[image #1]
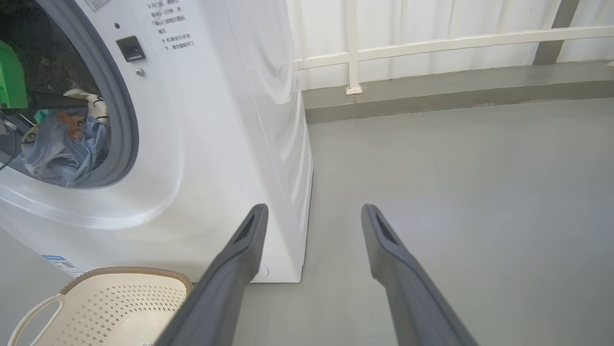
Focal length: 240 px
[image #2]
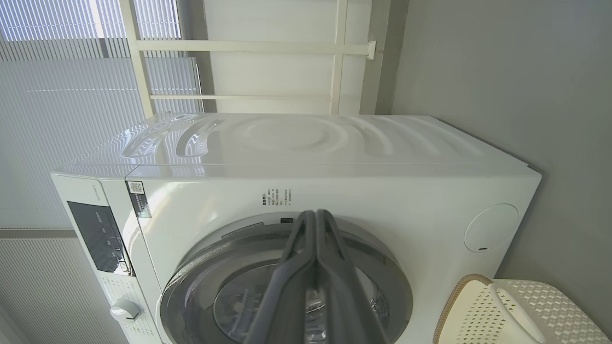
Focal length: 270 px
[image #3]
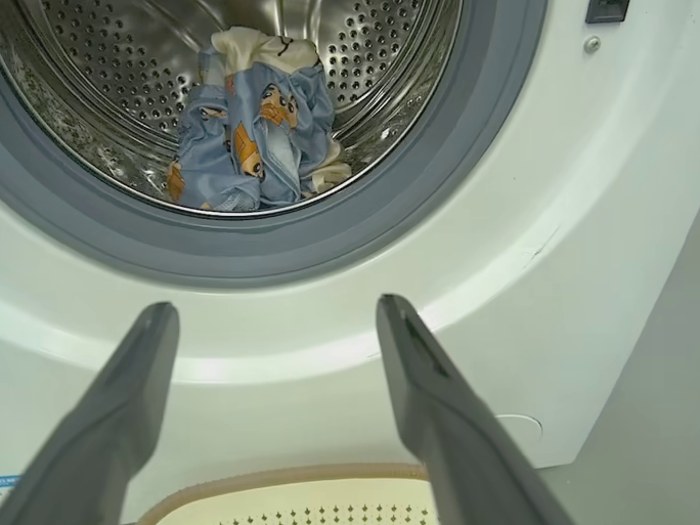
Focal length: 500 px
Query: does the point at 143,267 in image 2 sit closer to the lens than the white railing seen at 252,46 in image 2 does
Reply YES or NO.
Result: YES
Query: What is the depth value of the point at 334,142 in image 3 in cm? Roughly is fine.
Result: About 44 centimetres.
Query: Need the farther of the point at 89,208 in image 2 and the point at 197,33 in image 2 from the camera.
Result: The point at 197,33 in image 2 is more distant.
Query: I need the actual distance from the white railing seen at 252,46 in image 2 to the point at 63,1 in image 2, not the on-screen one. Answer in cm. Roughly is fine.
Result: Best guess: 73 centimetres.
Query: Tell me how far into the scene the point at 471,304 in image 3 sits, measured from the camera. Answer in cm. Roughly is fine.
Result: About 34 centimetres from the camera.
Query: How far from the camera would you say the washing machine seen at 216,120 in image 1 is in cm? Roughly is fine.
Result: About 23 centimetres.
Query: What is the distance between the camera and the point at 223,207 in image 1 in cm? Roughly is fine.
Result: It's roughly 32 centimetres from the lens.
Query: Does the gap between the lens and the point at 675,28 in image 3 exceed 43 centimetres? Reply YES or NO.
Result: NO
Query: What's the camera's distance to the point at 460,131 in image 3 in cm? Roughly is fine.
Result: Roughly 28 centimetres from the viewpoint.
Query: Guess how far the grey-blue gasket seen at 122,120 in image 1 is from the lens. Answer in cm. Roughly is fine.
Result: It's about 26 centimetres away.
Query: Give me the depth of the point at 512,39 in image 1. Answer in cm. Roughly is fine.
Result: Depth: 79 centimetres.
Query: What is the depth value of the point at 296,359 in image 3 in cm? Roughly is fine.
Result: It's about 36 centimetres away.
